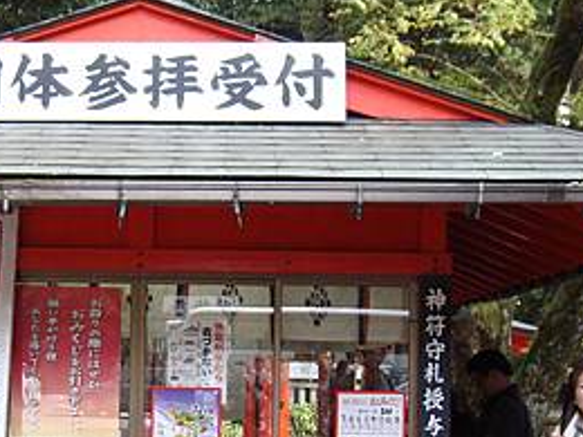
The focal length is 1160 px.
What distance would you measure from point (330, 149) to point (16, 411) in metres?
2.58

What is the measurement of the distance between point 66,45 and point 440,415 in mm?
3406

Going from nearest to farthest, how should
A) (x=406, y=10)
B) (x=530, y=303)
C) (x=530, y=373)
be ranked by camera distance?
(x=530, y=373) < (x=406, y=10) < (x=530, y=303)

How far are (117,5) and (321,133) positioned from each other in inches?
64.2

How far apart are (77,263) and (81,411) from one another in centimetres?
94

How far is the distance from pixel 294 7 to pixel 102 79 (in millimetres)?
16837

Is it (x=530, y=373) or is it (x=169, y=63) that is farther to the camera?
(x=530, y=373)

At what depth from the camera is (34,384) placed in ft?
23.7

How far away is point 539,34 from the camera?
2175cm

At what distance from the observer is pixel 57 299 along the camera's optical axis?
7.28m

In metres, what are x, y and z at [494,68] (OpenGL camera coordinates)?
(3.96, 2.93, -23.64)

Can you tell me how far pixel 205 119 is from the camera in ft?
25.0

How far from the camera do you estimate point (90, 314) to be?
726cm

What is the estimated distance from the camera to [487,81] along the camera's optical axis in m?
23.7

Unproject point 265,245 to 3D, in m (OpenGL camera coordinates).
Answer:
(-0.17, -0.17, -7.38)

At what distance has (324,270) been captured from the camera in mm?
7328

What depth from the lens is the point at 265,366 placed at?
734 centimetres

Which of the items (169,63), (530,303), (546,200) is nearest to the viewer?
(546,200)

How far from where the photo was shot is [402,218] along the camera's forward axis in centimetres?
744

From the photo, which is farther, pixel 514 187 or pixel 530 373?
pixel 530 373

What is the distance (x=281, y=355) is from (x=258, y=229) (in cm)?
81

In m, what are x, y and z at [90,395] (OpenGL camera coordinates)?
(-1.27, -1.12, -7.20)
